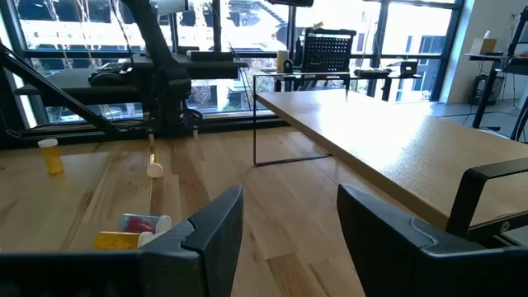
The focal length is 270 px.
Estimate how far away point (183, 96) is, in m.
0.67
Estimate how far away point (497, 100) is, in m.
4.12
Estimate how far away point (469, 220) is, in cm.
14.2
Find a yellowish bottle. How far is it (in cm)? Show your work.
Position in the image: (48, 145)
Opposite edges: (47, 139), (55, 174)
Span in pixels = √((55 - 47)² + (174 - 139)²) = 36 px
True span ≈ 6.4 cm
Distance = focal length × true span / span in pixels = 270 × 6.4 / 36 = 48.0 cm
